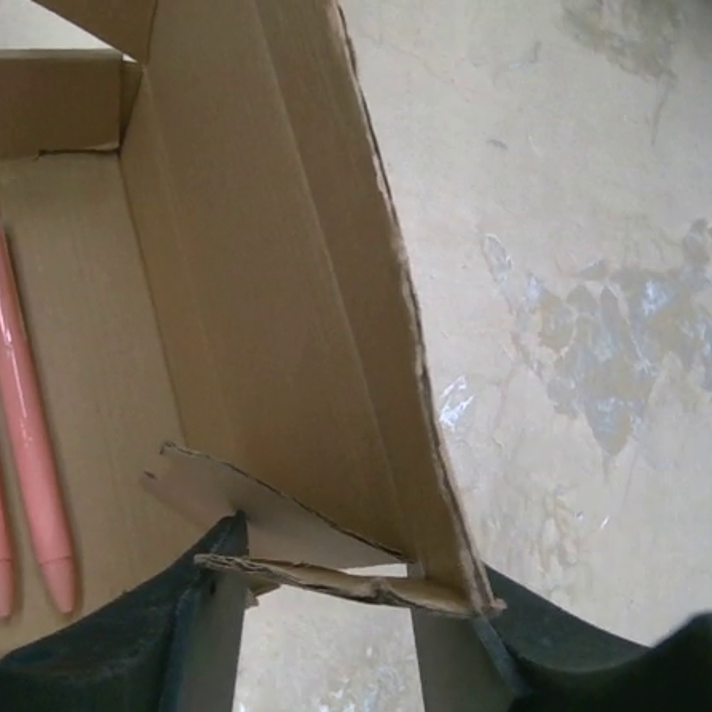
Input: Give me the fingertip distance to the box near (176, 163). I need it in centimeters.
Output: 12.2 cm
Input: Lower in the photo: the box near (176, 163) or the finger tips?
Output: the finger tips
